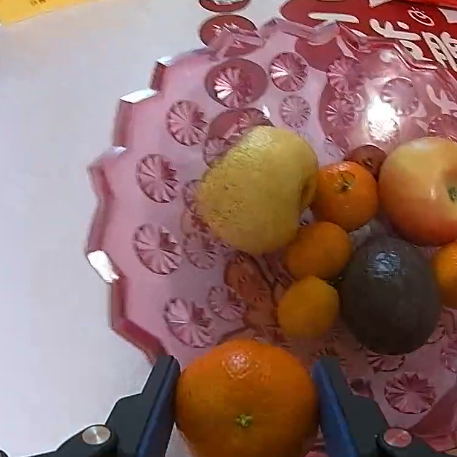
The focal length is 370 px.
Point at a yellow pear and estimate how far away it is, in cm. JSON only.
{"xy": [259, 190], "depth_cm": 17.7}
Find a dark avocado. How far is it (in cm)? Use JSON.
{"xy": [392, 295], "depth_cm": 17.2}
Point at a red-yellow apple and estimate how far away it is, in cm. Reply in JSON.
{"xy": [431, 190], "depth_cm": 18.5}
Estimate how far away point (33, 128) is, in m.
0.266
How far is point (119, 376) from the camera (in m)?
0.217
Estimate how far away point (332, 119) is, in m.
0.253
